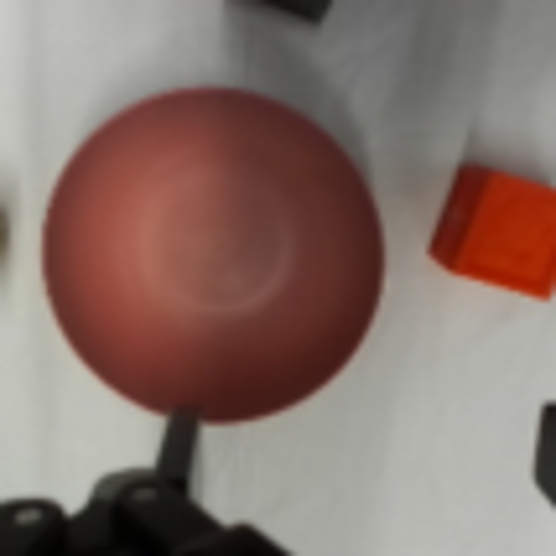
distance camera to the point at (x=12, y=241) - 38 cm
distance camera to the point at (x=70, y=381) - 40 cm
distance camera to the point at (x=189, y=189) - 37 cm
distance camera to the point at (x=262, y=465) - 42 cm
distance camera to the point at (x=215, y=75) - 36 cm
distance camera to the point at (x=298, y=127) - 32 cm
